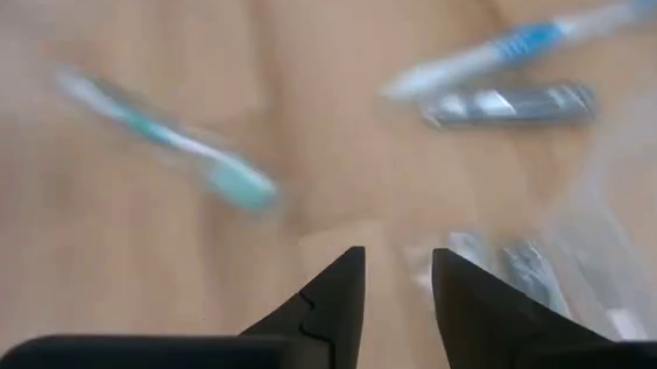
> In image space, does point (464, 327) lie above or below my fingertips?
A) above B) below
B
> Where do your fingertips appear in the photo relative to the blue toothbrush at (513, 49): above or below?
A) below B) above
A
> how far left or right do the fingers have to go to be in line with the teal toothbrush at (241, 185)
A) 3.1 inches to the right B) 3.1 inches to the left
B
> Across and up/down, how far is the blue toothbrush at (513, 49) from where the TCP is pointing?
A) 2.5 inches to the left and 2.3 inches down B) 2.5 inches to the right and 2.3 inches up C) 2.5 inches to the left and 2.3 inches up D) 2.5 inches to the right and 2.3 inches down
B
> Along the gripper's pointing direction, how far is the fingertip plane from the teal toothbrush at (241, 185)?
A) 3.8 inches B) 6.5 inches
A
